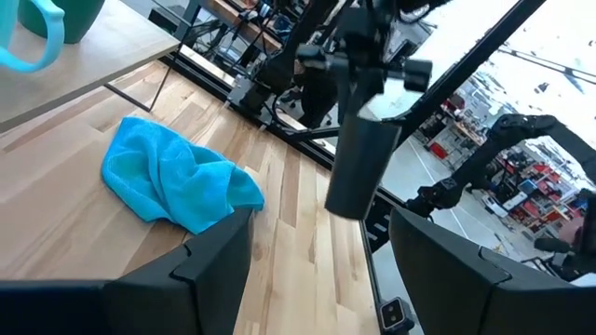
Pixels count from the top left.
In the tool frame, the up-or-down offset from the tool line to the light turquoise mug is 6.6 centimeters up.
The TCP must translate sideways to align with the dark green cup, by 26.7 centimeters to the left.
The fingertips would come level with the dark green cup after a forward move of 21.8 centimeters.
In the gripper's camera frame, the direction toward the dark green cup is up.
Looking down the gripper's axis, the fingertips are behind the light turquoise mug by 12.6 centimeters.
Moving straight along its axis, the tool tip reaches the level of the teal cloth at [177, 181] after 28.8 centimeters.
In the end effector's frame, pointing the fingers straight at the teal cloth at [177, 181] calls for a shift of 18.1 centimeters to the left and 10.2 centimeters down.
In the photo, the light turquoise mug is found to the left of the gripper.
